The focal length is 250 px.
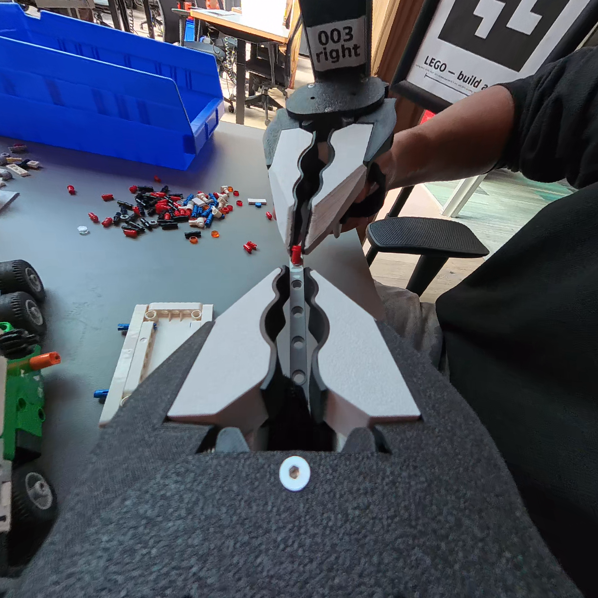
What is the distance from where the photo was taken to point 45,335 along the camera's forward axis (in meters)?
0.171

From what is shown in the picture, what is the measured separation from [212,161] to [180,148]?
6.6 centimetres

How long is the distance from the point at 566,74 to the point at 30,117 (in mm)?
605

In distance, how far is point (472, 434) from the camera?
0.198ft

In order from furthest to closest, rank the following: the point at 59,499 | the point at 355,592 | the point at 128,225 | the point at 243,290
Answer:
the point at 128,225, the point at 243,290, the point at 59,499, the point at 355,592

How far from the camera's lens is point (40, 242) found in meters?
0.221

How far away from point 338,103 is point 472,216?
2672mm

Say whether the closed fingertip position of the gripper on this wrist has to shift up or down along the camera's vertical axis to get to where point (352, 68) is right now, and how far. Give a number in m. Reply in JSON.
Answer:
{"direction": "up", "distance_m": 0.159}

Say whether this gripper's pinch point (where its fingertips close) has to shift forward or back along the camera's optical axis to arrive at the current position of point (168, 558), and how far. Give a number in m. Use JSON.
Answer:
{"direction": "back", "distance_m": 0.113}

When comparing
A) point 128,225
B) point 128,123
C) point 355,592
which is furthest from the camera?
point 128,123

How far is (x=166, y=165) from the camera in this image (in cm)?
34.6

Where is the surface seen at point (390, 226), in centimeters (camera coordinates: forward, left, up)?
(44.6, -16.2, 12.9)

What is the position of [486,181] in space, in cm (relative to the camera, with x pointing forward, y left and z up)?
(305.3, -228.7, 143.1)

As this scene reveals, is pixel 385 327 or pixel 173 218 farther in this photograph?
pixel 173 218

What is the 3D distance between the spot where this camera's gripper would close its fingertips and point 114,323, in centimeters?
14.5

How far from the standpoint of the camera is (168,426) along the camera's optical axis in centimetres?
6.2

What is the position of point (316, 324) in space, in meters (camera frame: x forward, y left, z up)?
(0.105, -0.007, -0.011)

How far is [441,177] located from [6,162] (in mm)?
521

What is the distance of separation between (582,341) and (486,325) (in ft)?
0.306

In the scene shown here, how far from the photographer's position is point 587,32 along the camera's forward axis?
34.1 centimetres

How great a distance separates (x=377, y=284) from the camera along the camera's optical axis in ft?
1.598

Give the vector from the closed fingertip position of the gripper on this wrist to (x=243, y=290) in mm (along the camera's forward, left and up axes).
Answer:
(80, 51, -6)

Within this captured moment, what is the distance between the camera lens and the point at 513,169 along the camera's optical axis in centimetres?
34.4

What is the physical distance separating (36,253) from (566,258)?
18.79 inches

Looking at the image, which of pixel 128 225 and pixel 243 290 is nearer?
pixel 243 290

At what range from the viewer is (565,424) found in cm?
20.1
